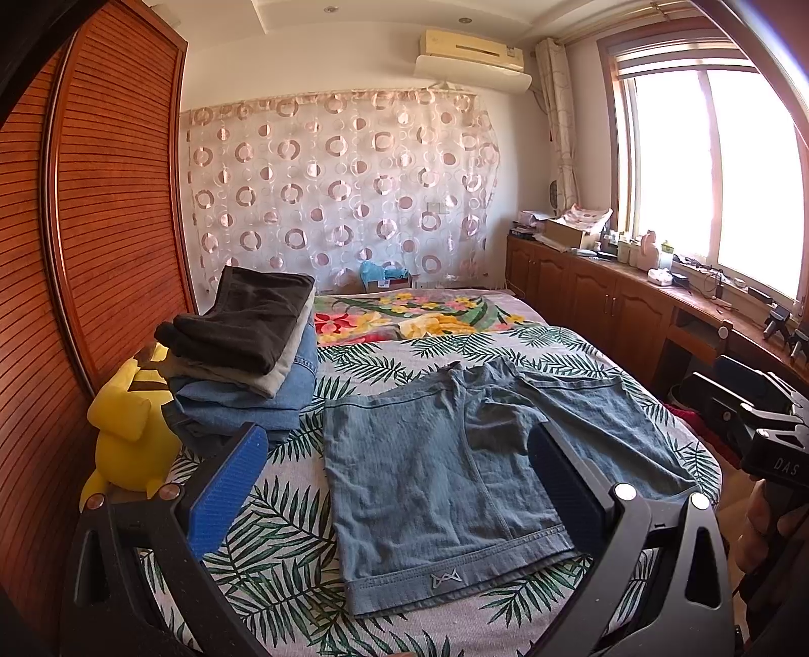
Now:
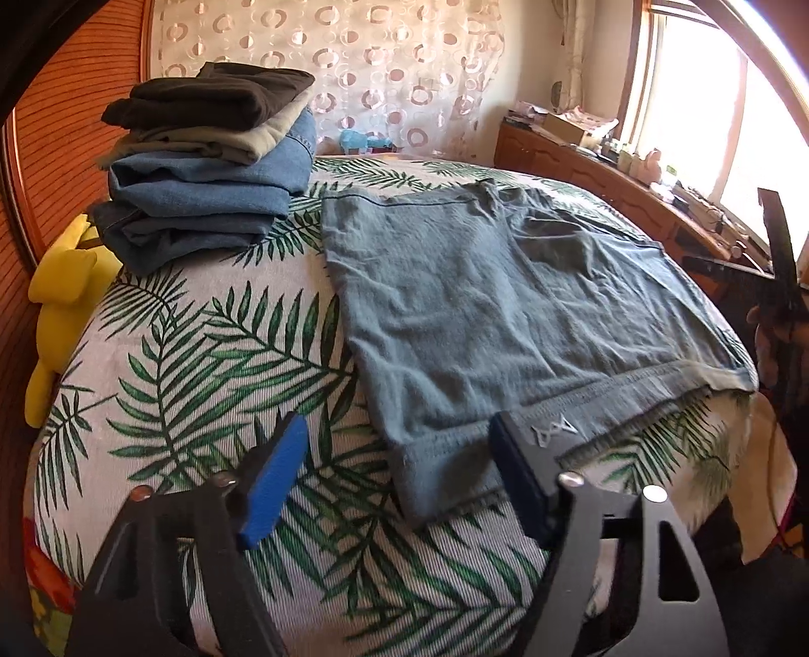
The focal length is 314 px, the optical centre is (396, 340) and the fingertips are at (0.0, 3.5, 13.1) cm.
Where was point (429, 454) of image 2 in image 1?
[363, 587]
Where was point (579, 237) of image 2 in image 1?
[517, 419]
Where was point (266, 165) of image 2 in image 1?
[280, 396]
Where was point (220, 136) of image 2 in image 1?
[245, 380]
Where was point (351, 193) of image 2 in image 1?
[345, 402]
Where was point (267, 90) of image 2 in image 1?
[273, 334]
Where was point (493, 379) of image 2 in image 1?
[410, 548]
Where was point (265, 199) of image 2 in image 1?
[282, 420]
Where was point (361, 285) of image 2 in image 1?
[343, 488]
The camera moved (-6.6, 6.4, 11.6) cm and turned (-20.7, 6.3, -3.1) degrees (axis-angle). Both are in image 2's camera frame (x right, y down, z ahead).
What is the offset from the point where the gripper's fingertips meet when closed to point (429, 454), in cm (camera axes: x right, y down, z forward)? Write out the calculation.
In image 1: (363, 587)
Lens distortion: too large to triangulate
Estimated depth ≈ 11.1 cm
Right of the camera ≈ 1.2 cm
Down from the camera ≈ 4.2 cm
From the fingertips = (right, down, depth) - fingertips = (1.2, 4.2, 11.1) - (0.0, 3.5, 13.1) = (1.2, 0.7, -2.0) cm
Would the fingertips close on that exact spot? yes
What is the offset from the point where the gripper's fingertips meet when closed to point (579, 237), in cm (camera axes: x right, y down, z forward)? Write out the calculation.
In image 1: (517, 419)
Lens distortion: too large to triangulate
Estimated depth ≈ 23.3 cm
Right of the camera ≈ 16.1 cm
Down from the camera ≈ -9.2 cm
From the fingertips = (right, down, depth) - fingertips = (16.1, -9.2, 23.3) - (0.0, 3.5, 13.1) = (16.1, -12.7, 10.2) cm
Would the fingertips close on that exact spot? no
